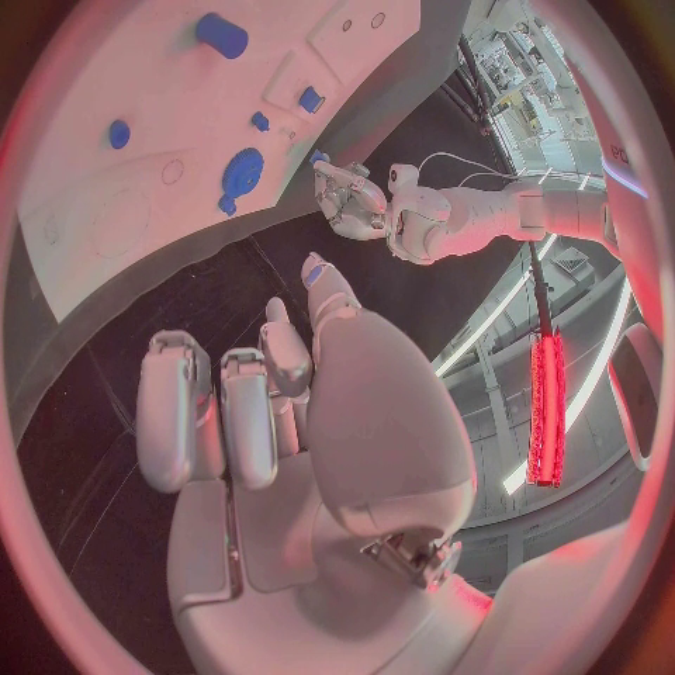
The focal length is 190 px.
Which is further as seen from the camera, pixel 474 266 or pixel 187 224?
pixel 474 266

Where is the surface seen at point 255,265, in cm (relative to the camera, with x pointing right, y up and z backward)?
(-34.5, 26.4, -79.6)

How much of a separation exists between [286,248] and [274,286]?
0.17m

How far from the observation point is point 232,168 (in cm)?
17.4

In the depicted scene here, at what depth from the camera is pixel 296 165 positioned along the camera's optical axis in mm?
298

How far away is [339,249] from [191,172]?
3.027ft

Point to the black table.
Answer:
(156, 303)

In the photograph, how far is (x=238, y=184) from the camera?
7.64 inches

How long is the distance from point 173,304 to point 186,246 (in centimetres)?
49.4

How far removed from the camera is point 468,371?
2.49 metres

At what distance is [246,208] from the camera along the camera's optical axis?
288mm

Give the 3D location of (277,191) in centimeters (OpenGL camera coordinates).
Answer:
(-10.8, 23.5, -33.0)

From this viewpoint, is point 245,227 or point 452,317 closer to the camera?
point 245,227

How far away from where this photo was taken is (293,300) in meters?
0.94

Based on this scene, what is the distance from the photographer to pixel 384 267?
1.05m

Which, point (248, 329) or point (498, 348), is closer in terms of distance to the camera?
point (248, 329)

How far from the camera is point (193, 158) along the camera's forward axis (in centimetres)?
12.4

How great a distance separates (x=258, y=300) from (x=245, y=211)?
0.55 meters
